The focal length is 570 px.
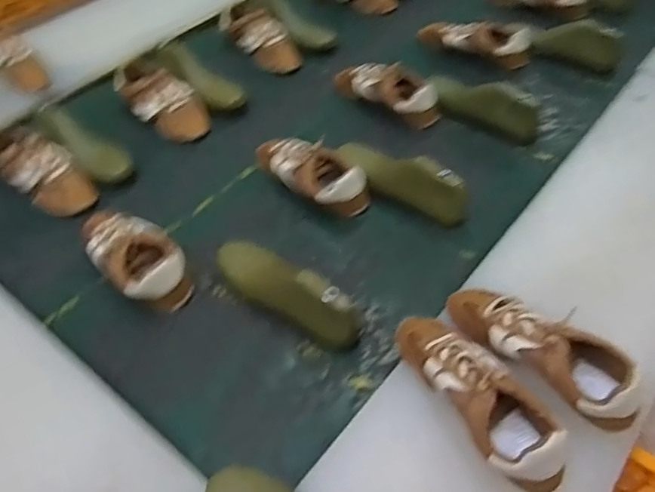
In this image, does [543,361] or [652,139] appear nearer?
[543,361]

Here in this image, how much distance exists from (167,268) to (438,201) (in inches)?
15.26

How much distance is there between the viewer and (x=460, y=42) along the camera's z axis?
3.699ft

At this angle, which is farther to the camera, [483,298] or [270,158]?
[270,158]

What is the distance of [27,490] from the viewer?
1.789ft

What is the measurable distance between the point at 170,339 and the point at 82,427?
16.0cm

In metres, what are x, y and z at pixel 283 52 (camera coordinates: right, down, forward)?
(-0.090, -0.395, 1.162)

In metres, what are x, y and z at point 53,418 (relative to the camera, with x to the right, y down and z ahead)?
(-0.293, 0.184, 0.609)

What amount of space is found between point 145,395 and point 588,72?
1002mm

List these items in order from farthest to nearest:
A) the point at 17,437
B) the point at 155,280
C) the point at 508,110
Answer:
the point at 508,110, the point at 155,280, the point at 17,437

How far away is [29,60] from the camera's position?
3.524 ft

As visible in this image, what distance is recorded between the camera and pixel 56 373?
65.2cm

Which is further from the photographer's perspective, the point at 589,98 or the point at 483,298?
the point at 589,98

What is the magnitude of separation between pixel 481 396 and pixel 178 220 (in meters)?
0.535

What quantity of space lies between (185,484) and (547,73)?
0.999 metres

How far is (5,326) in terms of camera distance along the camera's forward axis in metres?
0.693

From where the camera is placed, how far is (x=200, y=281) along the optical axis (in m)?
0.805

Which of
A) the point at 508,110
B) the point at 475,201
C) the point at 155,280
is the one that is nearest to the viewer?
the point at 155,280

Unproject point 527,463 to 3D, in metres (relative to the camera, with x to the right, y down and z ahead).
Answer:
(0.179, 0.196, 0.512)

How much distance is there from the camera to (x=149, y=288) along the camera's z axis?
0.740m

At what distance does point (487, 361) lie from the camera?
602mm

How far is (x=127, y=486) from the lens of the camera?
22.48 inches

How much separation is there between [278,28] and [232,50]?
107 mm
